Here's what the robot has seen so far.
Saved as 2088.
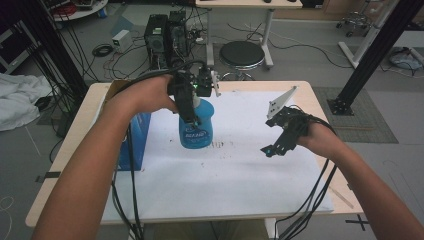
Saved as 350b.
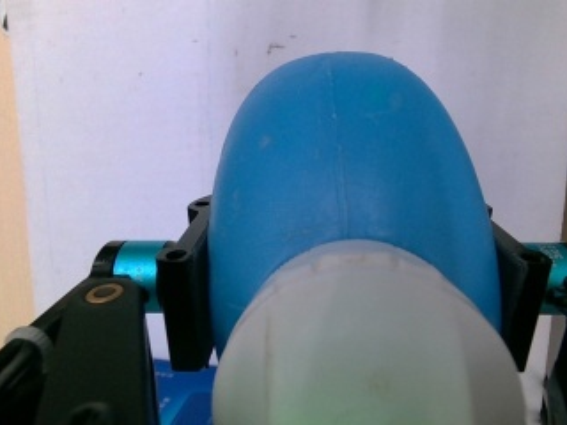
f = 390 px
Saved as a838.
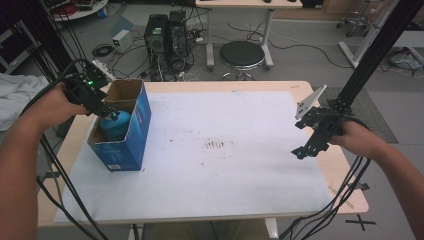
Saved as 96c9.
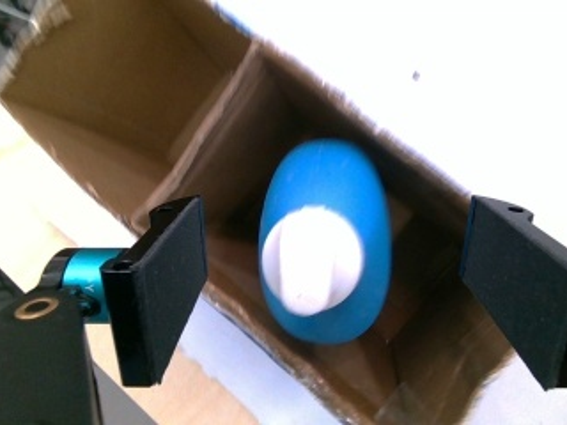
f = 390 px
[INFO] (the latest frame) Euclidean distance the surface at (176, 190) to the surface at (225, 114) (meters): 0.041
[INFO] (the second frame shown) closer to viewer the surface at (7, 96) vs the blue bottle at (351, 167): blue bottle at (351, 167)
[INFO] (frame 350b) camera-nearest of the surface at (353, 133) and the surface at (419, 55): surface at (353, 133)
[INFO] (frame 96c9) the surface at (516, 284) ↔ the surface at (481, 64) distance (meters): 0.270
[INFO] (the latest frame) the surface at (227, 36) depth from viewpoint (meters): 0.197
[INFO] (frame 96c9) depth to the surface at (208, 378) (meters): 0.340
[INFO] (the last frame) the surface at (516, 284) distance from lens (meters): 0.081
